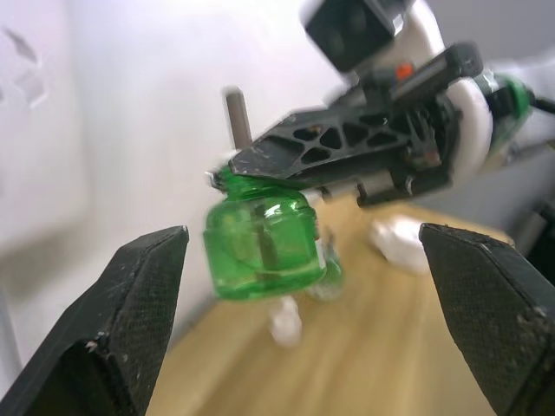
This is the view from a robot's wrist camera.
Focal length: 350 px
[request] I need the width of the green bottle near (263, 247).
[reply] 1.5 inches
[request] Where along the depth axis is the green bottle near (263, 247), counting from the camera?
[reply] 4.4 inches
